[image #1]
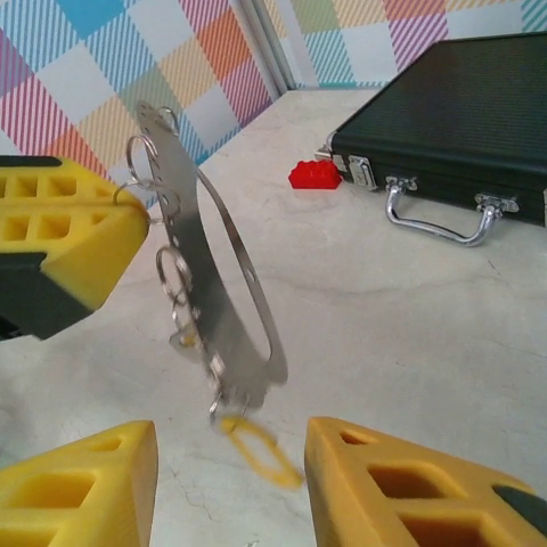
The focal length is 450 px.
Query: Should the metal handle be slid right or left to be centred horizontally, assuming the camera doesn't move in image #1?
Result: left
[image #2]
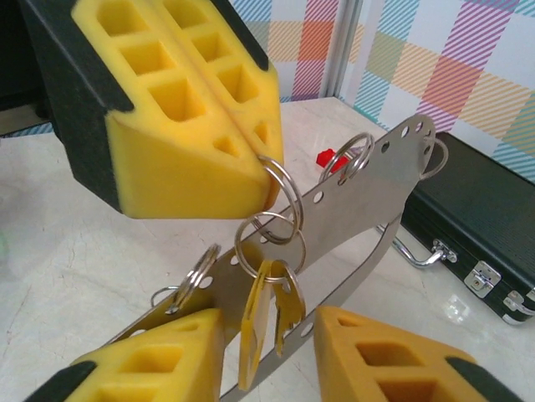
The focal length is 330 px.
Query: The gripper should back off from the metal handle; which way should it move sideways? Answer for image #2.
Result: left
